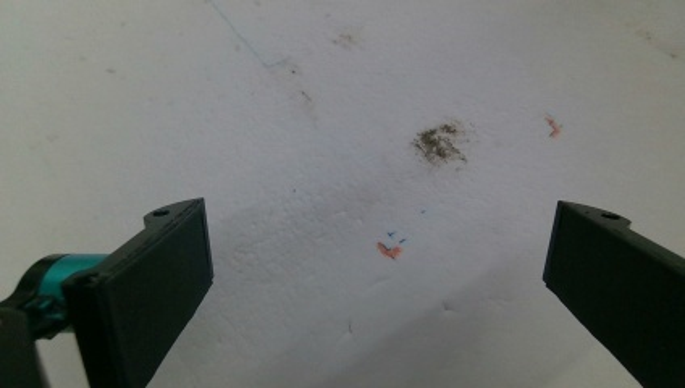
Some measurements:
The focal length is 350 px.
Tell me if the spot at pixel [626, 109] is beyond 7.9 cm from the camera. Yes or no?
Yes
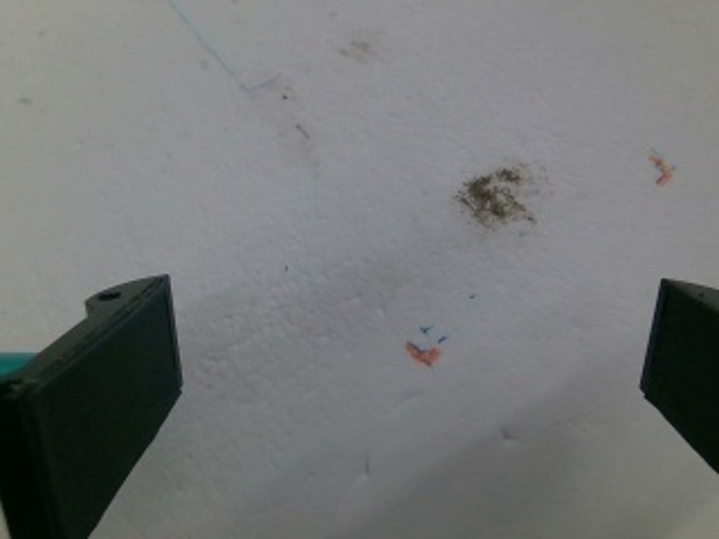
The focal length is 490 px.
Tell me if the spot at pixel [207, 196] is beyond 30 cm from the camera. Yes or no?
No
